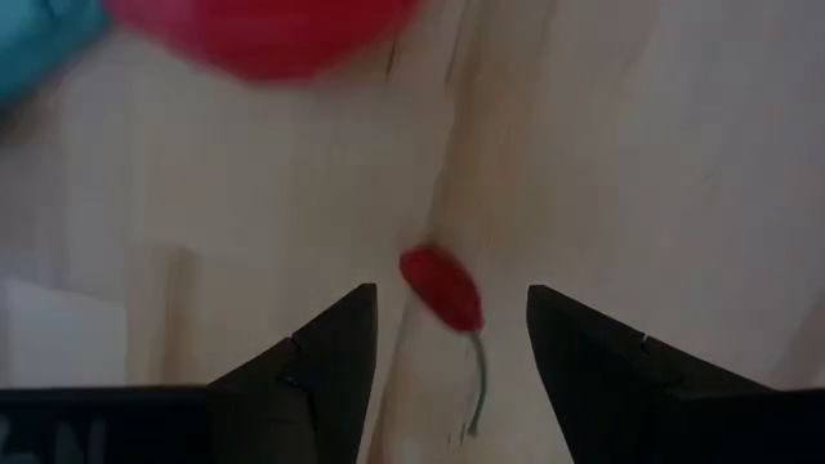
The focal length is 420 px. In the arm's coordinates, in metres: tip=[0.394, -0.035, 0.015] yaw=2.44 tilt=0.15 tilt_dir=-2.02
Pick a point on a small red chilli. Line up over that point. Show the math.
Small red chilli: at (444, 286)
Going straight down, the gripper lands at: (451, 285)
Gap right in the picture ≈ -0.002 m
Gap up in the picture ≈ -0.001 m
Picture right, in the arm's axes = (cos(yaw), sin(yaw)) = (cos(2.44), sin(2.44)) = (-0.764, 0.645)
Picture up, in the arm's axes = (-sin(yaw), cos(yaw)) = (-0.645, -0.764)
Move = gap right * picture right + gap up * picture up = -0.002 * (-0.764, 0.645) + (-0.001) * (-0.645, -0.764) = (0.002, -0.001) m
Goal = tip + move = (0.394, -0.035) + (0.002, -0.001) = (0.396, -0.036) m
Length of the move = sqrt(0.002^2 + (-0.001)^2) = 0.002 m
Lined up already (within 0.02 m)? 0.002 < 0.02, so yes
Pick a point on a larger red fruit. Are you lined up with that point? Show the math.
Larger red fruit: at (259, 31)
Going straight down, the gripper lands at: (451, 285)
Gap right in the picture ≈ -0.040 m
Gap up in the picture ≈ 0.064 m
Picture right, in the arm's axes = (cos(yaw), sin(yaw)) = (cos(2.44), sin(2.44)) = (-0.764, 0.645)
Picture up, in the arm's axes = (-sin(yaw), cos(yaw)) = (-0.645, -0.764)
Move = gap right * picture right + gap up * picture up = -0.040 * (-0.764, 0.645) + 0.064 * (-0.645, -0.764) = (-0.011, -0.075) m
Goal = tip + move = (0.394, -0.035) + (-0.011, -0.075) = (0.383, -0.110) m
Length of the move = sqrt((-0.011)^2 + (-0.075)^2) = 0.076 m
Lined up (within 0.02 m)? 0.076 >= 0.02, so no
